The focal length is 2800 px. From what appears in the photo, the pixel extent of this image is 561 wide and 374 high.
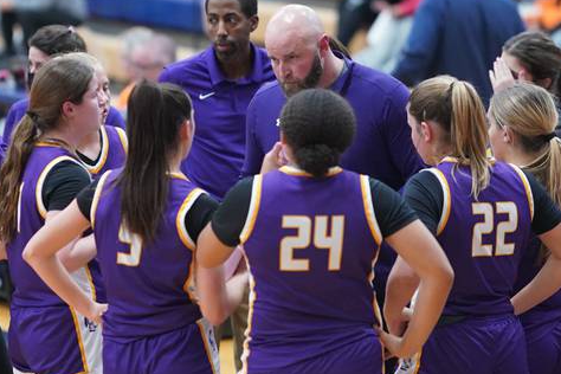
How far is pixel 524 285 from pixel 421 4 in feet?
22.0

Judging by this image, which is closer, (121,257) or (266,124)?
(121,257)

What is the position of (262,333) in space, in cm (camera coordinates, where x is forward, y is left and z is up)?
(677, 4, -35)

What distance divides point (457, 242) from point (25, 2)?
1731 cm

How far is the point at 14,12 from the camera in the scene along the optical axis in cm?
2556

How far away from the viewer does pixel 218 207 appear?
22.4ft

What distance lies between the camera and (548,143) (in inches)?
314

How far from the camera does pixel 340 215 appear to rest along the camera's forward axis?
6.60 m

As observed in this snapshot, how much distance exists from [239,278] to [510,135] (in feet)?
3.58

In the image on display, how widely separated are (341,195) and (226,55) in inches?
128

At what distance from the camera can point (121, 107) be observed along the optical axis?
14.9 m

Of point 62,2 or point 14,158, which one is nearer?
point 14,158

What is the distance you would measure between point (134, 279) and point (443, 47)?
25.2 ft

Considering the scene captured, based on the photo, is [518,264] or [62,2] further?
[62,2]

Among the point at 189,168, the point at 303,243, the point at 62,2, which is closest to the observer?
the point at 303,243

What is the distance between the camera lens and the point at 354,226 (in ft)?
21.7

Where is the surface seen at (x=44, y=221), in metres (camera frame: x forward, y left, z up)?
(7.69, 0.65, -0.10)

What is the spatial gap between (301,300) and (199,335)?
569mm

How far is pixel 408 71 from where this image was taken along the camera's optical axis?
14.6 metres

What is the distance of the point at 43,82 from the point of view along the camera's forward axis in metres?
7.74

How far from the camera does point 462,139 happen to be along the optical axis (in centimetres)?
729

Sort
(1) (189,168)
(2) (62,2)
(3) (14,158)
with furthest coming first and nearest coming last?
(2) (62,2) > (1) (189,168) > (3) (14,158)

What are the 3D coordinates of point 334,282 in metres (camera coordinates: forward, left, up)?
(6.66, -0.13, -0.23)
